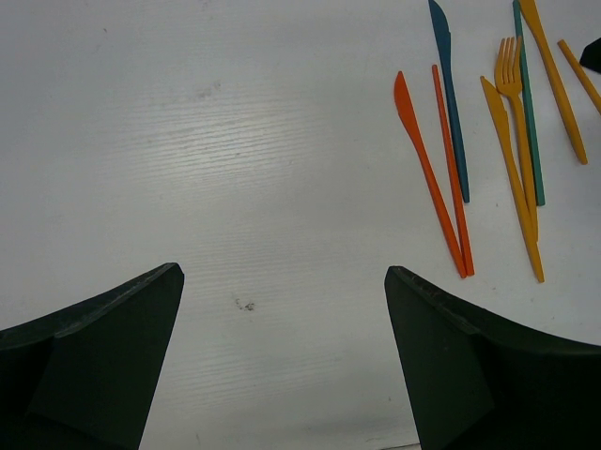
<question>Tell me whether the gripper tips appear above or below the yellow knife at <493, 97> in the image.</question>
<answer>below</answer>
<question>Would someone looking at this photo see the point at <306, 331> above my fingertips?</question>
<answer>no</answer>
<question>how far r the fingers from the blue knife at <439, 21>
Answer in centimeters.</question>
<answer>~29.6 centimetres</answer>
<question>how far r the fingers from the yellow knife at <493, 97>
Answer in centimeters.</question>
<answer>~28.1 centimetres</answer>
